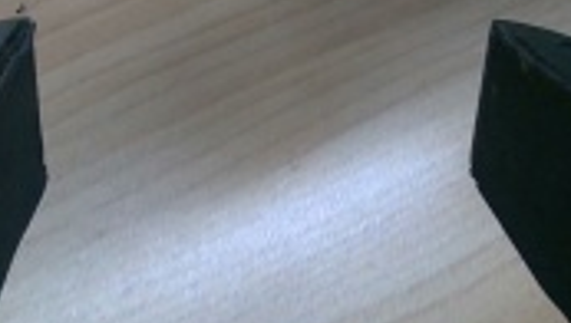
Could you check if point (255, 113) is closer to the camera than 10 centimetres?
no

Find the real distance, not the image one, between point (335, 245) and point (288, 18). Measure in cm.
6.8 centimetres

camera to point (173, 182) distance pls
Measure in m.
0.173 metres

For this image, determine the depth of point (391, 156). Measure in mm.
186 millimetres

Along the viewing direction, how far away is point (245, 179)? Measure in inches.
7.0 inches

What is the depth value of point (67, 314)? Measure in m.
0.155 metres

